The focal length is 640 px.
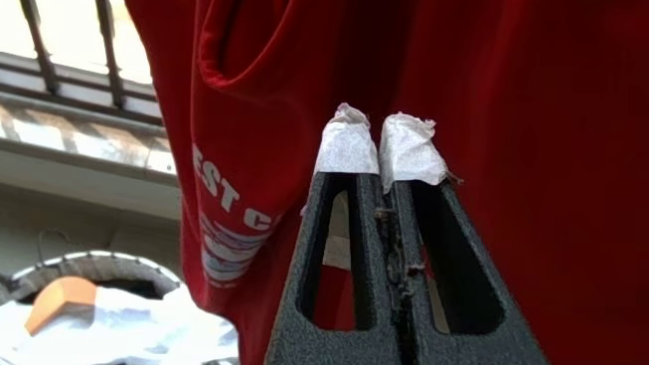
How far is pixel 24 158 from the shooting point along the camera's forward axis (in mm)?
1291

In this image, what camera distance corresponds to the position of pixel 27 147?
3.880 feet

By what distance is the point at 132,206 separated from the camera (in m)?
1.307

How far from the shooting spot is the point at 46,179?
1.313m

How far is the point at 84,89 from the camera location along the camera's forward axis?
119.2cm

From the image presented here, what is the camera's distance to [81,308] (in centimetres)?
97.2

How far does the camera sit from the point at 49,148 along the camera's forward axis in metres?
1.169

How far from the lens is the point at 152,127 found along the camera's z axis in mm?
1184

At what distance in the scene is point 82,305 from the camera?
97.2cm
